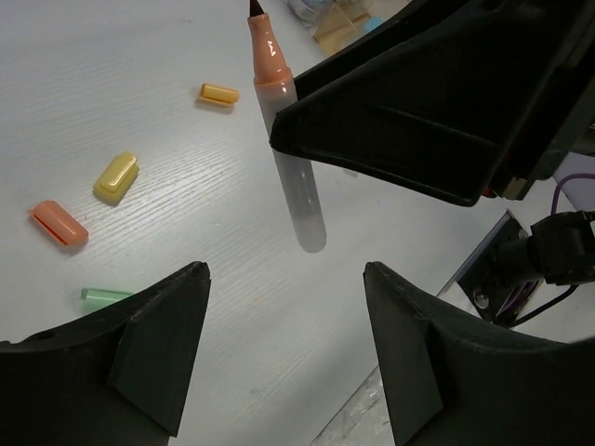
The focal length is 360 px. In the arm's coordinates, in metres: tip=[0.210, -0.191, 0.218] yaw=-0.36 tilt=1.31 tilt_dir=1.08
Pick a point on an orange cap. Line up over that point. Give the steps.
Orange cap: pixel (59, 223)
Where the gripper would land: (190, 327)
Offset right in the image ≈ -0.114 m
Offset up in the image ≈ 0.072 m
Image right, in the arm's axes = (cos(yaw), sin(yaw)) = (cos(-0.36), sin(-0.36)) = (0.936, -0.352)
Image up, in the arm's axes = (-sin(yaw), cos(yaw)) = (0.352, 0.936)
Move = offset right × image right + offset up × image up = -0.114 × (0.936, -0.352) + 0.072 × (0.352, 0.936) = (-0.081, 0.108) m
New position = tip + move = (0.210, -0.191) + (-0.081, 0.108) = (0.129, -0.083) m
Distance to move = √((-0.081)² + 0.108²) = 0.135 m
Lined up already (within 0.02 m)? 0.135 ≥ 0.02, so no
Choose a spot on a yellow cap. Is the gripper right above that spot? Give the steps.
Yellow cap: pixel (211, 93)
Where the gripper would land: (190, 327)
Offset right in the image ≈ -0.010 m, after correcting for the viewing angle (in raw pixels, the point is right of the landing spot)
Offset up in the image ≈ 0.241 m
Image right, in the arm's axes = (cos(yaw), sin(yaw)) = (cos(-0.36), sin(-0.36)) = (0.936, -0.352)
Image up, in the arm's axes = (-sin(yaw), cos(yaw)) = (0.352, 0.936)
Move = offset right × image right + offset up × image up = -0.010 × (0.936, -0.352) + 0.241 × (0.352, 0.936) = (0.075, 0.229) m
New position = tip + move = (0.210, -0.191) + (0.075, 0.229) = (0.285, 0.038) m
Distance to move = √(0.075² + 0.229²) = 0.241 m
Lined up (within 0.02 m)? 0.241 ≥ 0.02, so no
